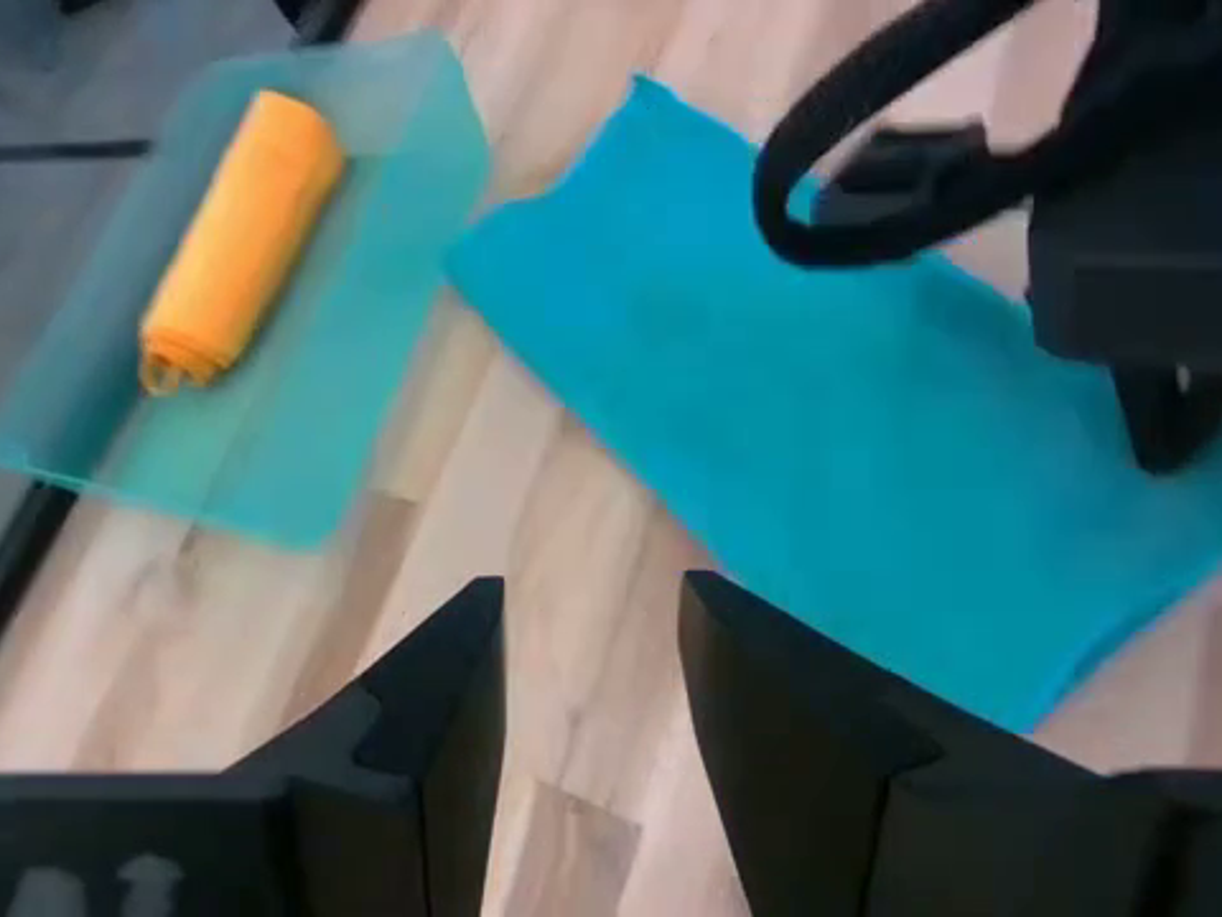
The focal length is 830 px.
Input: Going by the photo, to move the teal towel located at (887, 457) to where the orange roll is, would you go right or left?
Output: Left
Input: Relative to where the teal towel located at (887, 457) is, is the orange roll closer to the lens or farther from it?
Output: Farther
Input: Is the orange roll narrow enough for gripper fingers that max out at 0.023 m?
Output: No
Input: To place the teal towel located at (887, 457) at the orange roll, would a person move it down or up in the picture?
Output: Up
